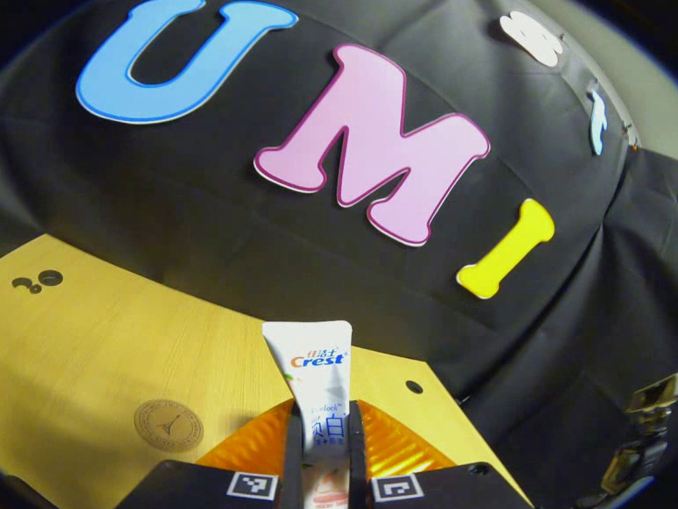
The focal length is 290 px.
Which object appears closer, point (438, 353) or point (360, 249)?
point (360, 249)

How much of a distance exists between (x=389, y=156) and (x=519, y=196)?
1.126ft

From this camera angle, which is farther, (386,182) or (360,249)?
(360,249)

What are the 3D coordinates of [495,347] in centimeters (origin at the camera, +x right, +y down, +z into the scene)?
(53.9, 34.5, 80.6)

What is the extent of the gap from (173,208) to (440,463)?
1.705 feet

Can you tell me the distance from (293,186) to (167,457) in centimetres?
48.2

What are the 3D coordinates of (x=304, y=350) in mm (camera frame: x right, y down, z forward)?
(-13, 43, 104)

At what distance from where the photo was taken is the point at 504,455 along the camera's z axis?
2.176 feet

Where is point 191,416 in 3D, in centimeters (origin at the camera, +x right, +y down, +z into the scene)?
(-19.5, 23.7, 27.4)

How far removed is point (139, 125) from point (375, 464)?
53.1 cm

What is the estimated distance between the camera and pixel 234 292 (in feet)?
1.803

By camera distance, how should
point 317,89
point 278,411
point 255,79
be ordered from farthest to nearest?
point 317,89 → point 255,79 → point 278,411

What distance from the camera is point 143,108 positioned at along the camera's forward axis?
1.007 ft

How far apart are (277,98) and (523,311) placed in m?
0.907

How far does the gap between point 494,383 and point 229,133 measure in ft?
3.885

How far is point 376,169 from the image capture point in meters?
0.466

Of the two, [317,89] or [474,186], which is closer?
[317,89]

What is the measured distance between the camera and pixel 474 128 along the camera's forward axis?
0.458 meters

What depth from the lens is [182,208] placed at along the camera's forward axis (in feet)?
1.421

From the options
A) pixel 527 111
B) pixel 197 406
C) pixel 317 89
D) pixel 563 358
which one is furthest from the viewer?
pixel 563 358

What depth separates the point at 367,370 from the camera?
58.8cm

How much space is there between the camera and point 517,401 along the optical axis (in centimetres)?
74.8

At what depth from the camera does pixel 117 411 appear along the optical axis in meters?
0.211
